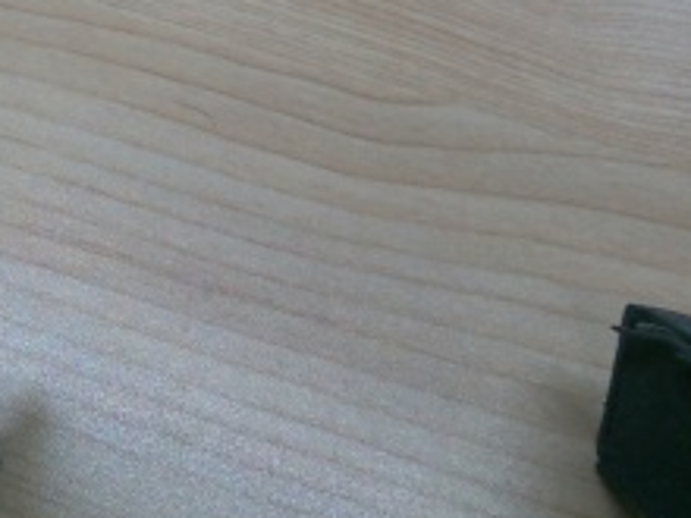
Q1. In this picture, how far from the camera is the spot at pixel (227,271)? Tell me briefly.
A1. It's about 11.0 cm away.

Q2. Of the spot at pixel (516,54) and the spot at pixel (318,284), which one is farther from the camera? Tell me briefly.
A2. That would be the spot at pixel (516,54).

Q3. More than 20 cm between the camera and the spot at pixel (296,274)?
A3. Nope

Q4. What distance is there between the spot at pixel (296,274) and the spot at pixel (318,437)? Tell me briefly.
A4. approx 2.7 cm

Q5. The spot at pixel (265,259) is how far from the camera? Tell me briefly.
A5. The spot at pixel (265,259) sits about 11.3 cm away.

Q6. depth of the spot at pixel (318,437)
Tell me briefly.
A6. 9.9 cm from the camera.

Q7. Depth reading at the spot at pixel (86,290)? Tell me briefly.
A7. That's 10.5 cm.

